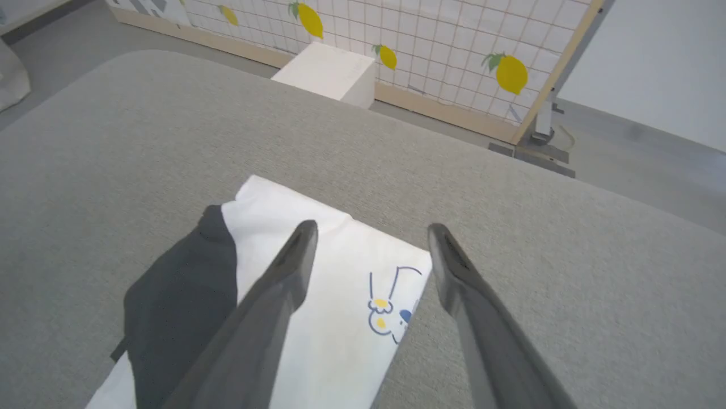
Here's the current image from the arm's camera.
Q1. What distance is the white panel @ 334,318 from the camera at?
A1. I'd estimate 218 mm.

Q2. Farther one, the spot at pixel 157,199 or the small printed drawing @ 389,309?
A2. I'd go with the spot at pixel 157,199.

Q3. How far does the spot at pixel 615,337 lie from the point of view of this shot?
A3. 218 mm.

